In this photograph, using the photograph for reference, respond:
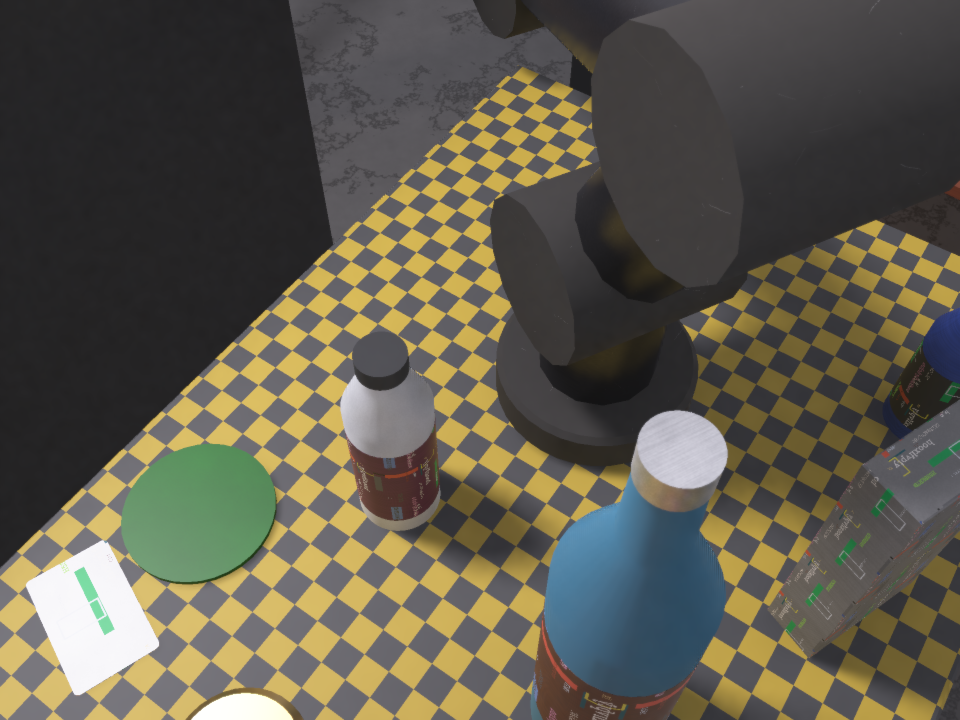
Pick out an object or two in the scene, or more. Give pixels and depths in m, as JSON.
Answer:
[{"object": "box", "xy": [876, 535], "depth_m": 0.470}, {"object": "bottle", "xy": [391, 434], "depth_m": 0.542}]

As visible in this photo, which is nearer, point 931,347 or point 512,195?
point 512,195

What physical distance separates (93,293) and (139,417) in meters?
0.22

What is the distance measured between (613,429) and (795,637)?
0.550 ft

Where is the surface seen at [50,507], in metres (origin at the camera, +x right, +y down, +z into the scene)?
(-0.496, 0.170, 1.126)

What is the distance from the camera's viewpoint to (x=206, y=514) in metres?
0.64

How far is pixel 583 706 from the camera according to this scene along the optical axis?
457 mm

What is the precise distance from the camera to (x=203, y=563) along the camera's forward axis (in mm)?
619

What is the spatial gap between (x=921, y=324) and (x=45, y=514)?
0.94 meters

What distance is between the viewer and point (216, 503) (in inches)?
25.33

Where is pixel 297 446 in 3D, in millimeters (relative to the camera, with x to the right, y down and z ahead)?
(-126, 60, 673)

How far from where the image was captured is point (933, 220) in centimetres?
192.4

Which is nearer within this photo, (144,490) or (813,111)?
(813,111)

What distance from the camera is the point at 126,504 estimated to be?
25.31 inches

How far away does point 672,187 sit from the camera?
0.38m

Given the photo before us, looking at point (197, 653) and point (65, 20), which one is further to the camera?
point (65, 20)

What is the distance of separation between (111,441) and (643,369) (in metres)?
0.77

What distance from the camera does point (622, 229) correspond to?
47.4 cm
